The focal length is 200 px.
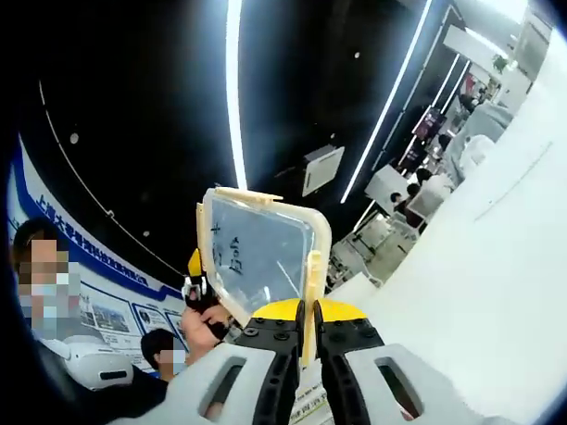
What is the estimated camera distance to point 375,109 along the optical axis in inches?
127.72

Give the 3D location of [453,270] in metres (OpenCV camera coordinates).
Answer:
(0.322, 0.116, 0.259)

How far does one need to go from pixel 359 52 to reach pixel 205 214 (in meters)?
3.169

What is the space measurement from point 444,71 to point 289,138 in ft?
17.474

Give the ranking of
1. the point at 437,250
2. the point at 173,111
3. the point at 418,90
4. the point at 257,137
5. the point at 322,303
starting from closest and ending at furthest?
the point at 322,303
the point at 437,250
the point at 173,111
the point at 257,137
the point at 418,90

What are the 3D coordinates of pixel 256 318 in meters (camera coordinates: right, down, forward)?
(-0.014, 0.050, 0.083)

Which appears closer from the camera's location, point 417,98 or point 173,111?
point 173,111

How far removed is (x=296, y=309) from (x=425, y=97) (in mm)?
6197

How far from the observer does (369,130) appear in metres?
3.648

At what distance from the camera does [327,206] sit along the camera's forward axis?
5.015m

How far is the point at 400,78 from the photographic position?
2784 mm

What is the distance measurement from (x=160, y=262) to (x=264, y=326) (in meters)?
3.685

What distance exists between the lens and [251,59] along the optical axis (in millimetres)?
1572

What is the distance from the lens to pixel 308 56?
1.828 meters

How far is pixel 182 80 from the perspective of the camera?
1.371 metres

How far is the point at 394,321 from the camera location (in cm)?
31.6

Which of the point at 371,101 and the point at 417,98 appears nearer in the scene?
the point at 371,101

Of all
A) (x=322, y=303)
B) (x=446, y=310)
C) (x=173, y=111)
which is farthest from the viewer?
(x=173, y=111)

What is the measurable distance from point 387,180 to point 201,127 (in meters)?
4.719

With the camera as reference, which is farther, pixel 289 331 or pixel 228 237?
pixel 228 237

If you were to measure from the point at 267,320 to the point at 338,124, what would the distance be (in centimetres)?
354.7

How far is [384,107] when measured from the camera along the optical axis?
3333 millimetres

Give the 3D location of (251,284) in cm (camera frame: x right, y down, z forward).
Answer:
(-3.5, 7.5, 19.4)
